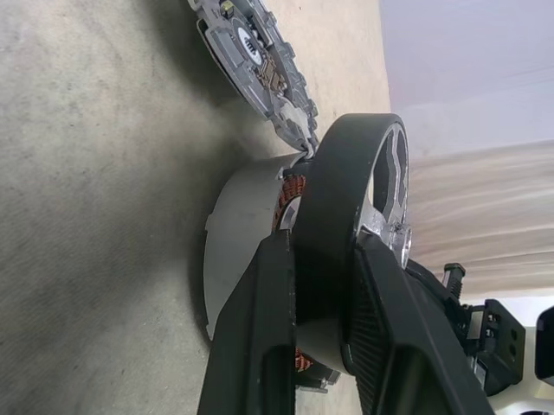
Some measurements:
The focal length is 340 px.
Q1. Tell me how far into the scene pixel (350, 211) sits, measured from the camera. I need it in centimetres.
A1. Approx. 7.9 centimetres.

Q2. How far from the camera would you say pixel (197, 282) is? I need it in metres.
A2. Approx. 0.124 metres.

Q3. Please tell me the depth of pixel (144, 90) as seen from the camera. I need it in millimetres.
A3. Approx. 110 millimetres.

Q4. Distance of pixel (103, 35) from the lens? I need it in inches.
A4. Approx. 3.9 inches.

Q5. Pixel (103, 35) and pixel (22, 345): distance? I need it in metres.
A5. Approx. 0.084 metres.

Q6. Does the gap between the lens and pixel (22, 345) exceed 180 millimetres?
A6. No.

